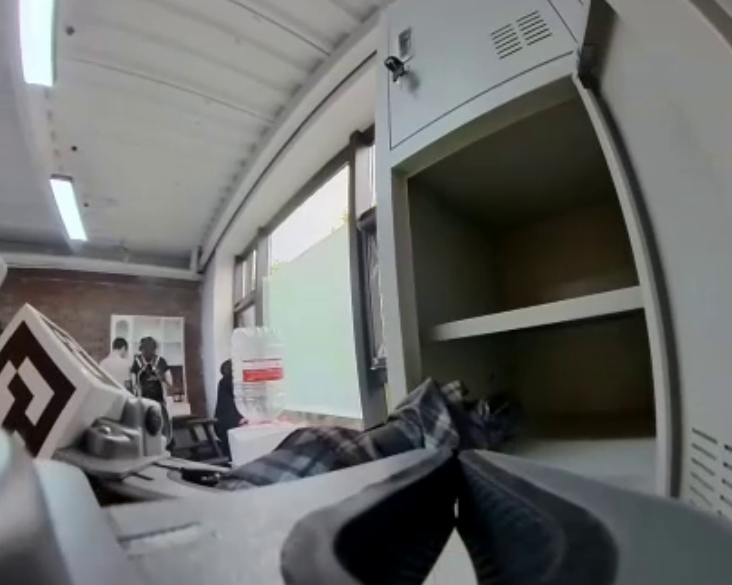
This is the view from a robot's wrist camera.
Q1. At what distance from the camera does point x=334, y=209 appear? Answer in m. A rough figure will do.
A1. 2.1 meters

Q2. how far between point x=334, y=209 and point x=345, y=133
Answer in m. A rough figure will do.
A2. 0.6 meters

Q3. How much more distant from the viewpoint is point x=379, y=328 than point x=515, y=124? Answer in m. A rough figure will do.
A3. 1.3 meters

